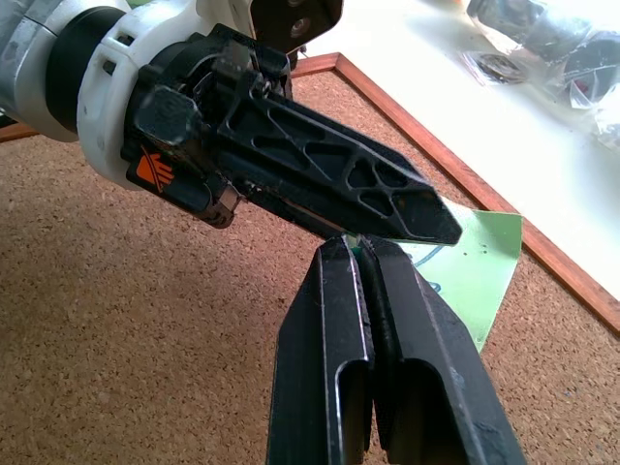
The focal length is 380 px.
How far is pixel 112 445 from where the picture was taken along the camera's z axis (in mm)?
133

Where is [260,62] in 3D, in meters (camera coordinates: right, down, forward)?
(-0.015, -0.056, 0.125)

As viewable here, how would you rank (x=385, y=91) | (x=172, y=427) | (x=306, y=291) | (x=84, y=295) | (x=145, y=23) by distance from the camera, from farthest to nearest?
(x=385, y=91), (x=84, y=295), (x=172, y=427), (x=145, y=23), (x=306, y=291)

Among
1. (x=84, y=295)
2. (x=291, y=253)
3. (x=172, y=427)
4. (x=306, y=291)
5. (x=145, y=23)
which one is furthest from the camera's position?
(x=291, y=253)

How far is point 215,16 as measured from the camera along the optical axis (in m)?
0.129

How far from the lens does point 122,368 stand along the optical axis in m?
0.149

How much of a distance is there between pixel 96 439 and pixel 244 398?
2.10 inches

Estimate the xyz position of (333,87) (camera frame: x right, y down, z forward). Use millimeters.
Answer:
(21, -111, 290)

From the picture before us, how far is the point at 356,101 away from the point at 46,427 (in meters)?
0.260

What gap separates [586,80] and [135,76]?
0.347m

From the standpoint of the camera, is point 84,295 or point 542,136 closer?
point 84,295

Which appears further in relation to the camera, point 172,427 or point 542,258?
point 542,258

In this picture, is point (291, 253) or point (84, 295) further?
point (291, 253)

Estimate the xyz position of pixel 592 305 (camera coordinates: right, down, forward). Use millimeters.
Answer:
(150, 38, 197)

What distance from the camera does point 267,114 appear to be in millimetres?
109

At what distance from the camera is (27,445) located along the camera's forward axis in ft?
0.431

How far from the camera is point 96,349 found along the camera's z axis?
0.497 ft

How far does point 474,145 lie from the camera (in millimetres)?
293

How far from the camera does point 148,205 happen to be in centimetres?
19.7

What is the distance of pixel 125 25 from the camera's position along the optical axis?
0.109 meters

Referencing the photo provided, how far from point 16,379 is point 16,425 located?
0.017 meters

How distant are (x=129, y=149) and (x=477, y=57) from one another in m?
0.373

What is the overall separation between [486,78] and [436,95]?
6.7 cm
